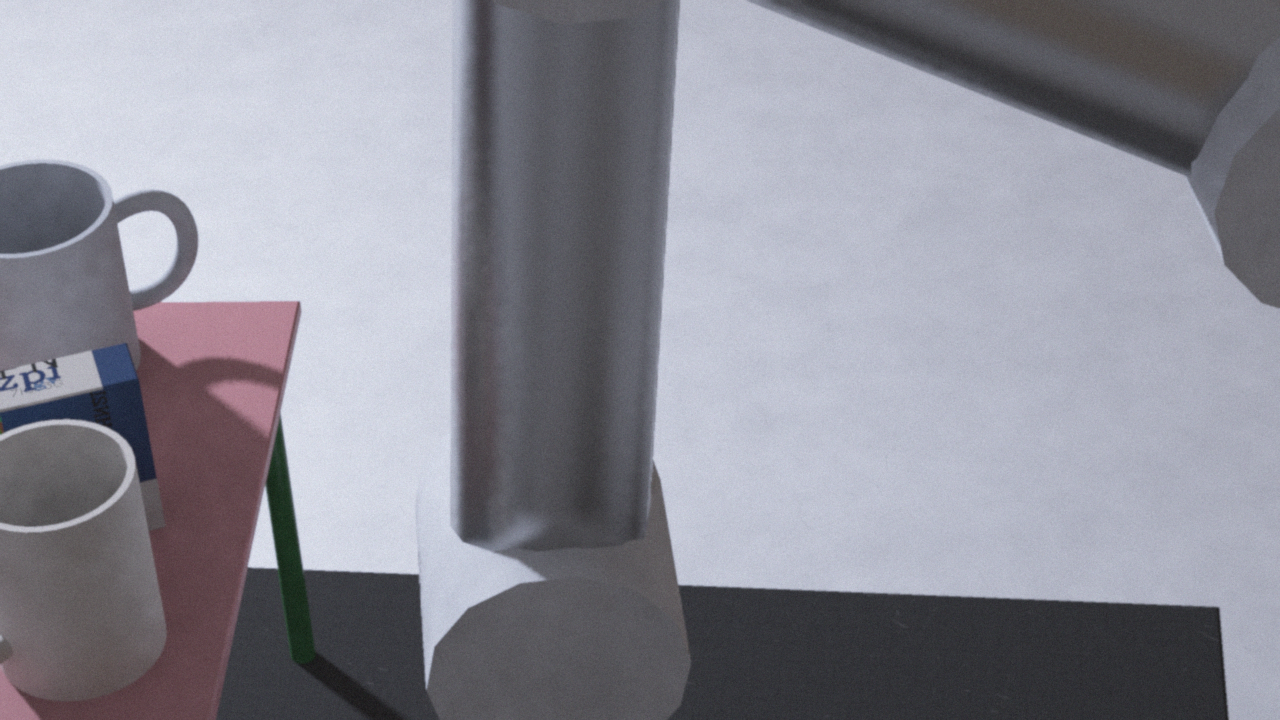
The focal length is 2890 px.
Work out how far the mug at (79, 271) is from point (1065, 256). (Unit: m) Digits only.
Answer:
1.71
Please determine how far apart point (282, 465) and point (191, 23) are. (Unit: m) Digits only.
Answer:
1.95
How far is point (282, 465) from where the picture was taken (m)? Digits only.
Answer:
1.36
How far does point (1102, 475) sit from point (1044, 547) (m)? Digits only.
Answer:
0.11
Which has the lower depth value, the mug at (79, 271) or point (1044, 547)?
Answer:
mug at (79, 271)
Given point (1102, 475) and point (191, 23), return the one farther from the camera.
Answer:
point (191, 23)
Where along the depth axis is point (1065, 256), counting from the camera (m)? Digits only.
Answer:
2.82
